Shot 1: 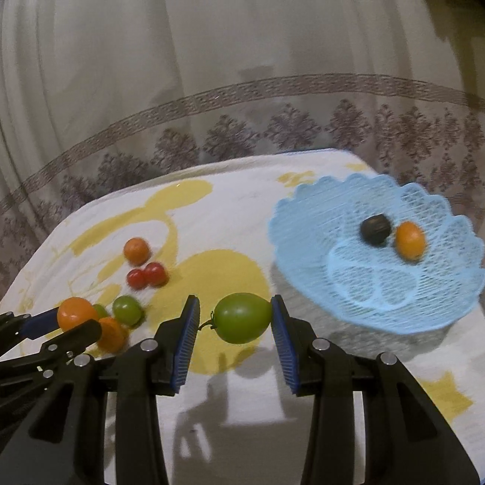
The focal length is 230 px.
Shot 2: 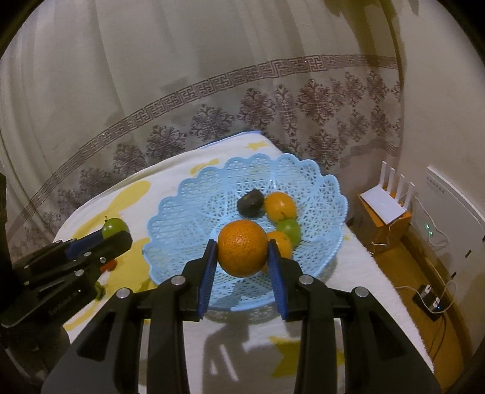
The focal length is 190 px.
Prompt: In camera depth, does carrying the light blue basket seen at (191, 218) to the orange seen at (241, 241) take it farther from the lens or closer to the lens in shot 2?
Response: closer

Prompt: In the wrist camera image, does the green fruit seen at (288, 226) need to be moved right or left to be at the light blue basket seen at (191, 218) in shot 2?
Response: left

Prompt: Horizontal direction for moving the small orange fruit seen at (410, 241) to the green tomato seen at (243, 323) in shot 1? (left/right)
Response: left

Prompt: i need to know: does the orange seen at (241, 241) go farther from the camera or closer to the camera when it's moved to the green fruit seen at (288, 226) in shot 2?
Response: farther

